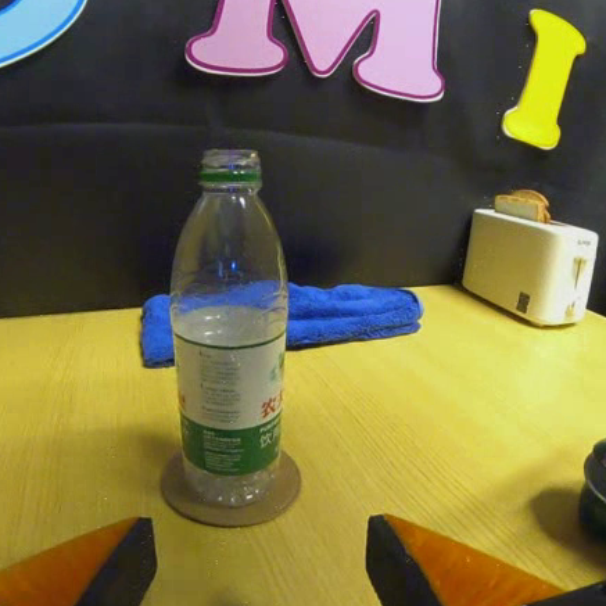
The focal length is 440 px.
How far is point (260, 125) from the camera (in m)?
0.481
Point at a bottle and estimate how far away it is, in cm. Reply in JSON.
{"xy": [229, 269], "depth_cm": 19.5}
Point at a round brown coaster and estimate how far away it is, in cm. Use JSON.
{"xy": [284, 488], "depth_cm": 26.2}
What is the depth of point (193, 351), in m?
0.213
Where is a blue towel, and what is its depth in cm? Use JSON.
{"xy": [334, 315], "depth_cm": 51.2}
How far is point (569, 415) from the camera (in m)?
0.330
